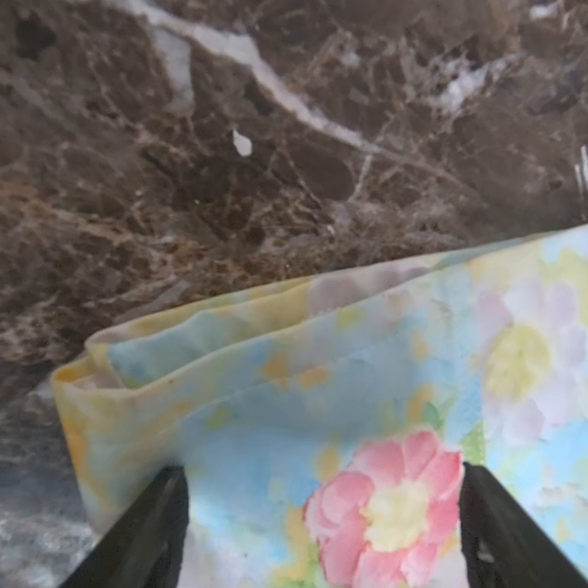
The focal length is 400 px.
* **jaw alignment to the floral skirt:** Right 8.5 cm and up 0.2 cm
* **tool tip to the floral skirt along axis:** 4.1 cm
